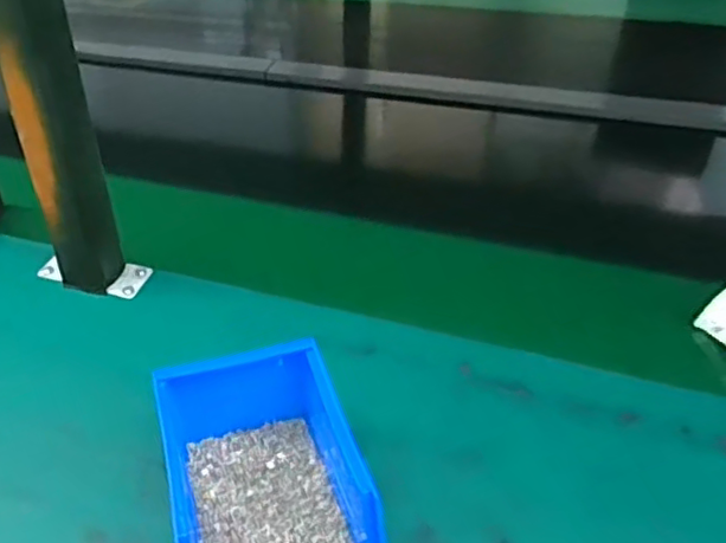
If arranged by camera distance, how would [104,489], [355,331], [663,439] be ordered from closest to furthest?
[104,489], [663,439], [355,331]

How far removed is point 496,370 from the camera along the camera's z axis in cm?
54.4

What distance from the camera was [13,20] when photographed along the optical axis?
17.09 inches

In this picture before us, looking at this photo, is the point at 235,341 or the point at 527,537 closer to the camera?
the point at 527,537

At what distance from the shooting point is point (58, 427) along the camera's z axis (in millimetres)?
505

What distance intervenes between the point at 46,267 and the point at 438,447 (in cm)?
36.9

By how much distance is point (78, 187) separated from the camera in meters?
0.535

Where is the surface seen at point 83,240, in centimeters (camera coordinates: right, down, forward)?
(-23.3, -2.5, 56.2)

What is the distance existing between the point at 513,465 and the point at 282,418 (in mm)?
152

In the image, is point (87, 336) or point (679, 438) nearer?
point (679, 438)

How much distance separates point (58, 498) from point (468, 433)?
0.911 feet

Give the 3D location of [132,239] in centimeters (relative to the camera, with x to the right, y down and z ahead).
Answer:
(-24.8, -3.4, 72.8)

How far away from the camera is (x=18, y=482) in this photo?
469 mm

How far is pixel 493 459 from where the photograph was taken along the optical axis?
0.494 m

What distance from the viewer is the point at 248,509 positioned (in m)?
0.439

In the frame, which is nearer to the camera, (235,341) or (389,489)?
(389,489)

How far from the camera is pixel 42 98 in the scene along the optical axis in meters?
0.474

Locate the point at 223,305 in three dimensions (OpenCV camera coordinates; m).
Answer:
(-0.120, 0.028, 0.591)

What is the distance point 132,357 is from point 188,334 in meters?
0.049

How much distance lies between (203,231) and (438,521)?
0.404 metres

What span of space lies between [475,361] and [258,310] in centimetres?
17.4

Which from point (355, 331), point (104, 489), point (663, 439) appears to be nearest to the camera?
point (104, 489)

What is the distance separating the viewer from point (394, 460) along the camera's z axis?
1.603ft
